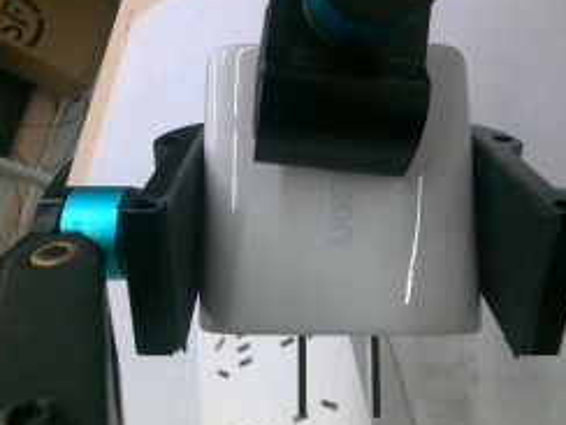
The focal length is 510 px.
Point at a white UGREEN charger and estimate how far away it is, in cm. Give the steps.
Pixel: (339, 249)
Opposite edges: (207, 190), (472, 190)
Size in the image = 472 - 207 = 265 px
Real size ~ 4.6 cm
Distance from the camera = focal length * real size / size in the image = 510 * 4.6 / 265 = 8.9 cm
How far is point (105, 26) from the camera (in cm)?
259.9
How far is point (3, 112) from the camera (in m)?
2.396
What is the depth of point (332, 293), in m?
0.087
